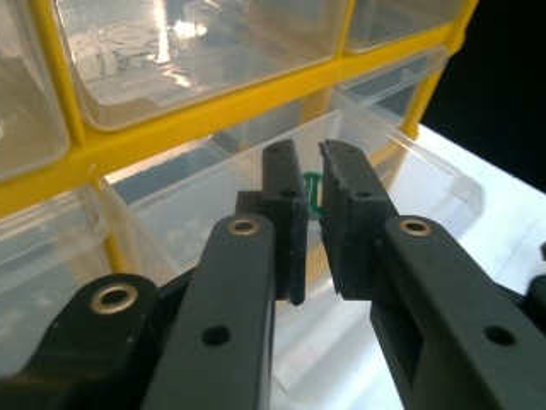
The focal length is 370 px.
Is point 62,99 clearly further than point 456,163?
No

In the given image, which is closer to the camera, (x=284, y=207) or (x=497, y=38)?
(x=284, y=207)

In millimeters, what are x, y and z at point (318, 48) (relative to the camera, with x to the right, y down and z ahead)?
(21, -71, 167)

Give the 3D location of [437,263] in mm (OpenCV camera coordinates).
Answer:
(30, 11, 67)

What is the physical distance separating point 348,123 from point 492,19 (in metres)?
0.847

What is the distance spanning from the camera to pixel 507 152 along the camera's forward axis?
34.78 inches

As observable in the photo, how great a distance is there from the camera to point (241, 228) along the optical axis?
81 mm

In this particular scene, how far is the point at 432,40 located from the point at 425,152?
0.114 meters

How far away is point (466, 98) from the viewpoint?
91.0 cm

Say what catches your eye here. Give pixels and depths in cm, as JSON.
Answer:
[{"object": "drawer", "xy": [424, 171], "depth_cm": 16.1}]

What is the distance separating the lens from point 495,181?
19.45 inches

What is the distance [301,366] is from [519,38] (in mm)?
856

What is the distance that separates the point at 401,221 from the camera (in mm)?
81

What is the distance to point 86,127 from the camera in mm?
110

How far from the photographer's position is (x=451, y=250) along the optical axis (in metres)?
0.071

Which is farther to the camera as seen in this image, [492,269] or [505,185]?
[505,185]

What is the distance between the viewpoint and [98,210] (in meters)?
0.120

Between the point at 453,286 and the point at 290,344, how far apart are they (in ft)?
0.841
